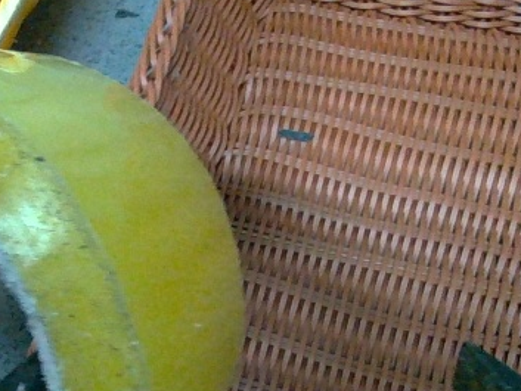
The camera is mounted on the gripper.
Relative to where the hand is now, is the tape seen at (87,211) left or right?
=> The tape seen at (87,211)? left.
